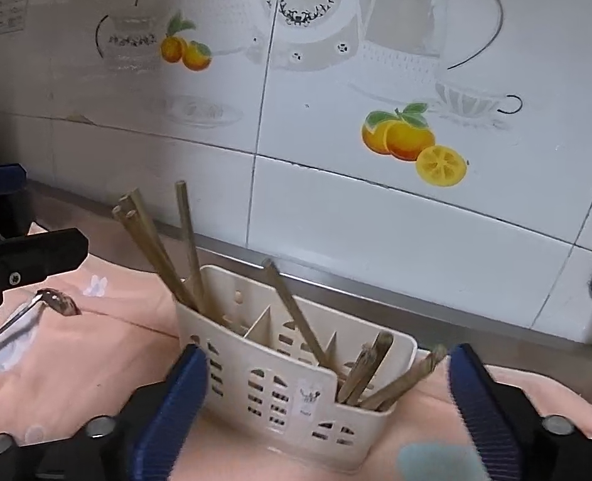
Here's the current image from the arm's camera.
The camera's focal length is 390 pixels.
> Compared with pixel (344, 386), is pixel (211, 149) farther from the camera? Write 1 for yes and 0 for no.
1
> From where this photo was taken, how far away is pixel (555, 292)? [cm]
33.3cm.
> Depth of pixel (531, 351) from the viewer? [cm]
34.5cm.
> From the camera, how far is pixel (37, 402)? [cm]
32.0cm.
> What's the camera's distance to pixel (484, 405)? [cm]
8.8cm.
